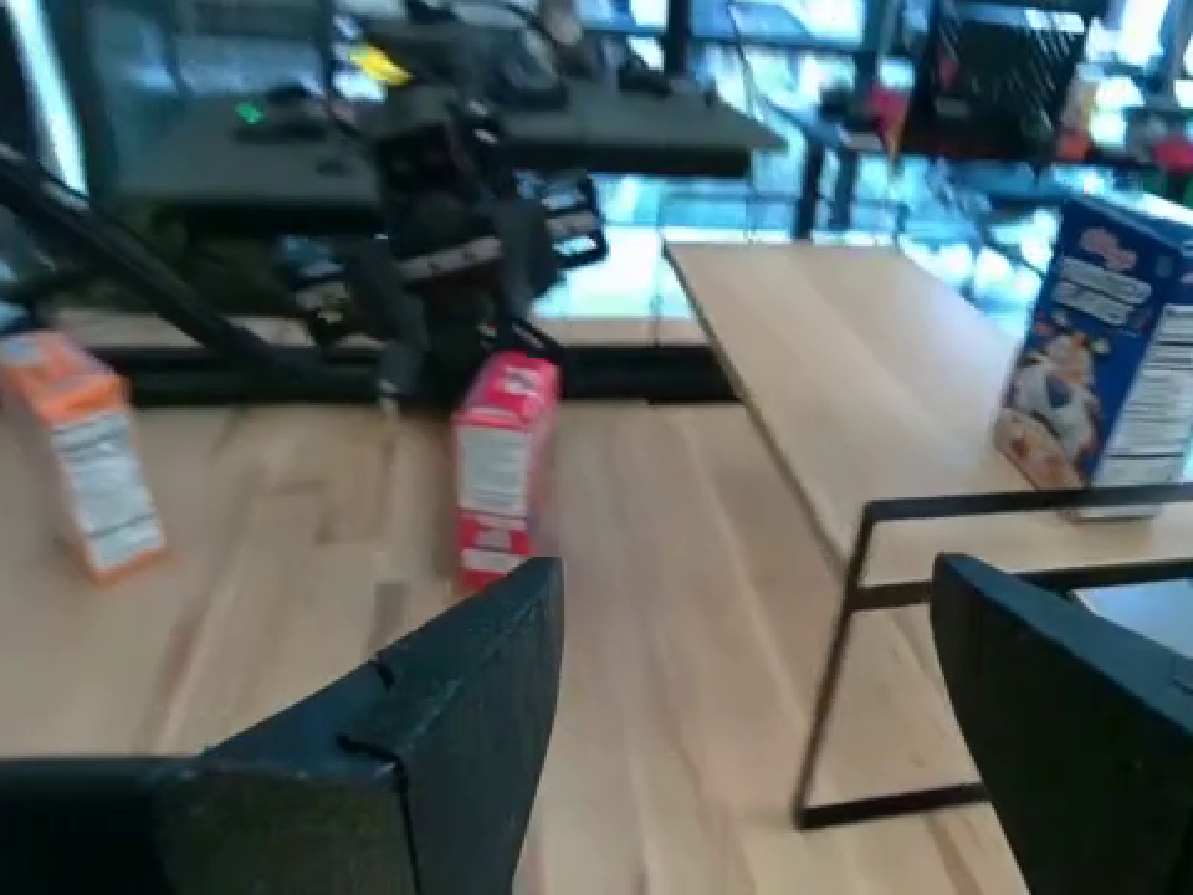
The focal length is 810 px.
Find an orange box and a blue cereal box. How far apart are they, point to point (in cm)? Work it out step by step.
Orange box: at (55, 386), depth ~ 41.3 cm
Blue cereal box: at (1159, 272), depth ~ 29.3 cm
Offset across the image ~ 49.9 cm
Depth offset = 41.3 - 29.3 = 12.0 cm
Distance = sqrt(offset across the image**2 + depth offset**2) = sqrt(49.9**2 + 12.0**2) = 51.3 cm
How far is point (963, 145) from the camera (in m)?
2.149
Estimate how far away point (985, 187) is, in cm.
310.2
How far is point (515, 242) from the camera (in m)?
0.438
